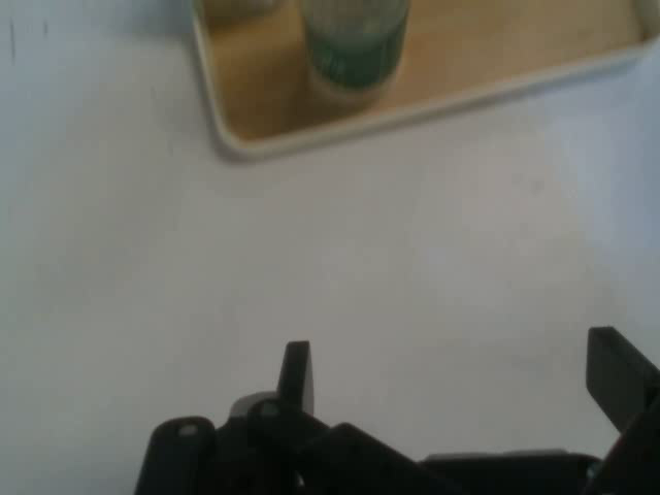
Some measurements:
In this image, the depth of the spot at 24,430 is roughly 38.4 cm.
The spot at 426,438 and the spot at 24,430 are 24.4 cm apart.
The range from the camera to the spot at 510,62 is 41.2 cm.
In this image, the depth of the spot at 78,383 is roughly 38.8 cm.
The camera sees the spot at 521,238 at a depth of 39.3 cm.
